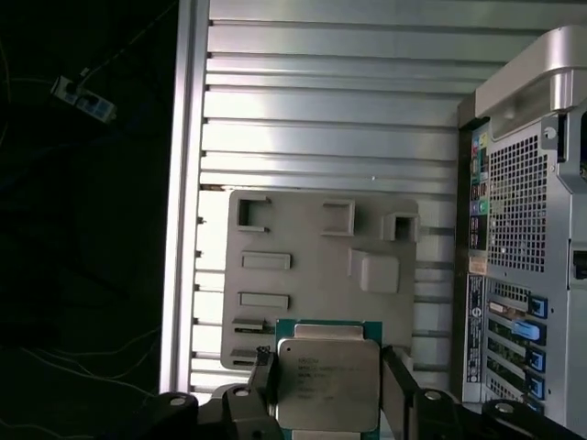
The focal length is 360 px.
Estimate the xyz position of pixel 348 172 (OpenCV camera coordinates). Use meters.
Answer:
(0.066, -0.063, 0.425)

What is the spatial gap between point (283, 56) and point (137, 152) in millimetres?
985

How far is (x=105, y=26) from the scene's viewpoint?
4.165 ft

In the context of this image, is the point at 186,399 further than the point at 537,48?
No

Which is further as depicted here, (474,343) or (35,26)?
(35,26)

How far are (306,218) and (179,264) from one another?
0.529ft

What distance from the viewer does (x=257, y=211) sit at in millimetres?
423

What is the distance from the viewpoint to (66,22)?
1.27 meters

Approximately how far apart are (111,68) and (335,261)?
1241mm

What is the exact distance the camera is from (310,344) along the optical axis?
14.9 centimetres

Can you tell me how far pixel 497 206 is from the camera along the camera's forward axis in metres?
0.35

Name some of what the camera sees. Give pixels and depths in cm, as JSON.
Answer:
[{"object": "open computer case", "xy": [523, 238], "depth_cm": 30.4}, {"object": "cpu", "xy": [326, 384], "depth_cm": 14.9}, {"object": "grey fixture plate", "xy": [316, 265], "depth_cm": 41.8}, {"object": "ribbed metal worktop", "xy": [320, 110], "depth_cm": 42.7}]

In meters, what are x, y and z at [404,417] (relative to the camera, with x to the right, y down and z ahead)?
(0.036, 0.060, 0.114)

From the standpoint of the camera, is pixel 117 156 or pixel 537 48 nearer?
pixel 537 48

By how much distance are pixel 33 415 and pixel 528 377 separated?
5.258 ft

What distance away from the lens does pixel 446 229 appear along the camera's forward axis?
16.48 inches

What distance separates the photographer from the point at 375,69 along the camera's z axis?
42.5cm

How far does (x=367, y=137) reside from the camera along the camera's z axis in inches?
16.71
